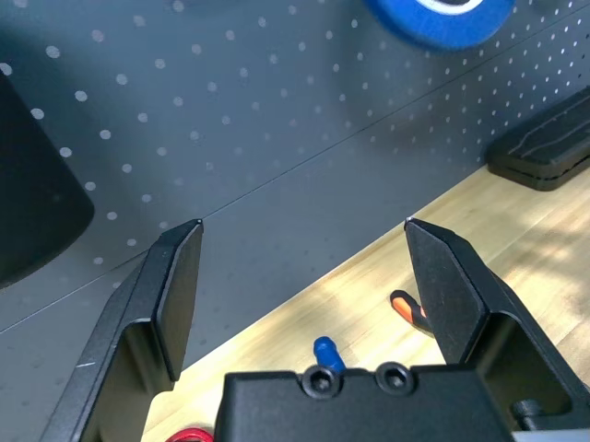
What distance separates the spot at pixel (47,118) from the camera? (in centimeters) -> ~19.1 centimeters
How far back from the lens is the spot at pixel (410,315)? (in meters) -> ~0.304 meters
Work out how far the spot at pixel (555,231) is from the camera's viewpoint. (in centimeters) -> ~35.3 centimeters
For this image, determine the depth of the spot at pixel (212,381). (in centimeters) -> ~30.1 centimeters
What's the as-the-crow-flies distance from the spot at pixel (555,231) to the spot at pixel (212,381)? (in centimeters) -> ~35.4 centimeters
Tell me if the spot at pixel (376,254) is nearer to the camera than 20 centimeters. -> nope
